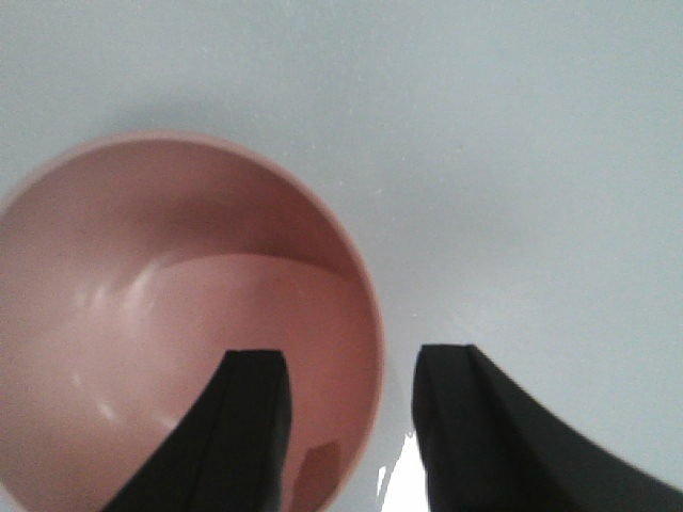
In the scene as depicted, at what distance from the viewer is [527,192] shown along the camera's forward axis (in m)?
0.206

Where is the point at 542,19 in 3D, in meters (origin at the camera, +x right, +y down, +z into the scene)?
(0.079, -0.086, 0.204)

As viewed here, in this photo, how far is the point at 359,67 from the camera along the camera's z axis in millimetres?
208

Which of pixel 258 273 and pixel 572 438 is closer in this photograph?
pixel 572 438

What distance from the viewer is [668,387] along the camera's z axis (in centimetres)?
20.4

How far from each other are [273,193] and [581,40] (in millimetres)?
132

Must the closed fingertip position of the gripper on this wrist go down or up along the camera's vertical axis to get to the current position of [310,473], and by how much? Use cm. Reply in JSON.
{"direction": "down", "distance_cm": 5.0}

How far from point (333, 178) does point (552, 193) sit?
8.5cm

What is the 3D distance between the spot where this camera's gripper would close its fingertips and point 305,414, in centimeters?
8.9

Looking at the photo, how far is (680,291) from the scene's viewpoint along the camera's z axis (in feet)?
0.665

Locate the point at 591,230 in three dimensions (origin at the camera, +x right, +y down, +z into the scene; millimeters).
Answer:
(98, -5, 204)

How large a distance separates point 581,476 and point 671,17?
20.0 cm

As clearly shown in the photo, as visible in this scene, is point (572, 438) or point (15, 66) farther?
point (15, 66)

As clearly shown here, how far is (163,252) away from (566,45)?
17.2cm

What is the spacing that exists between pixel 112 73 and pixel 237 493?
0.612 ft

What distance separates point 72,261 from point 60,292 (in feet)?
0.039

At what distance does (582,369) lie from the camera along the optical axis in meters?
0.205

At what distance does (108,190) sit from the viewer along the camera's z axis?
0.553 ft

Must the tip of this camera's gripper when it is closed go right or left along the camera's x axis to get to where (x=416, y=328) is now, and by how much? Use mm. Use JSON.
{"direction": "right", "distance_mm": 28}

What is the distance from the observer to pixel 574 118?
204 millimetres

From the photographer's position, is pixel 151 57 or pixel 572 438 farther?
pixel 151 57

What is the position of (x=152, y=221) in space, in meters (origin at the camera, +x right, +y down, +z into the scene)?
(-0.066, -0.008, 0.187)

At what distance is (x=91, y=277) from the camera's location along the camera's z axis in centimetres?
19.0

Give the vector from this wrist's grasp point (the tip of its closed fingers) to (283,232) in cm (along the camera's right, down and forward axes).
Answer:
(-2.4, -3.6, 8.3)

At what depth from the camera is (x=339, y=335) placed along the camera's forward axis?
0.203m
